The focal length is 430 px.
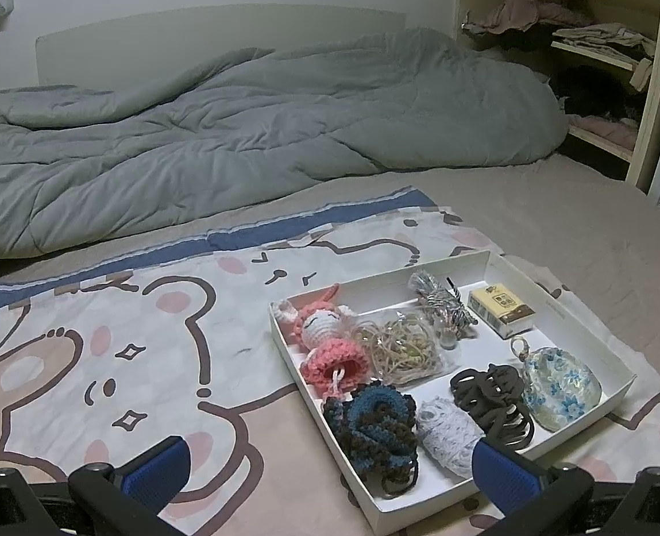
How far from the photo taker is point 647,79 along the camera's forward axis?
0.82 metres

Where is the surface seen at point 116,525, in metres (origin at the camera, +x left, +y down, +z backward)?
(0.040, 0.046, -0.061)

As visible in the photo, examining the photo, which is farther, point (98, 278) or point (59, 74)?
point (59, 74)

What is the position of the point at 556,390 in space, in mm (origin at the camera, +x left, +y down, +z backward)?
(-227, 114, -370)

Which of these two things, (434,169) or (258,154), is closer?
(258,154)

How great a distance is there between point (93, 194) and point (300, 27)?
0.85 meters

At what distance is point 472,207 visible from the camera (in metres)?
0.81

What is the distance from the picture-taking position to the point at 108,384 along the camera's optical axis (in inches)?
15.83

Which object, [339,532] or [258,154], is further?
[258,154]

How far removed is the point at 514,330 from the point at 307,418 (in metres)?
0.27

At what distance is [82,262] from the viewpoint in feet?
2.08

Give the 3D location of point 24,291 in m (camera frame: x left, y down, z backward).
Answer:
(0.452, 0.014, -0.519)

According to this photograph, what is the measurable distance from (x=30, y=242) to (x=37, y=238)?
0.62 inches

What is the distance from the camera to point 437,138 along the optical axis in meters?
0.96

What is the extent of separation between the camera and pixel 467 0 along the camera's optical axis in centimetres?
133.7

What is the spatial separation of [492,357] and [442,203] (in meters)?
0.43

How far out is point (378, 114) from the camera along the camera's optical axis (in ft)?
3.10

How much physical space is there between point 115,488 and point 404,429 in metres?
0.26

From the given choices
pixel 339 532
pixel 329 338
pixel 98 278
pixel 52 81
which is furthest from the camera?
pixel 52 81

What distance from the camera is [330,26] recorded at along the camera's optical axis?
120.7 cm

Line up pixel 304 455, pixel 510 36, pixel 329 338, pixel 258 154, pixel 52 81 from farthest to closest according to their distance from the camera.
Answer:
1. pixel 510 36
2. pixel 52 81
3. pixel 258 154
4. pixel 329 338
5. pixel 304 455

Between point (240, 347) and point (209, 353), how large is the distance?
0.04m

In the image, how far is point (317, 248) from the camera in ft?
2.06
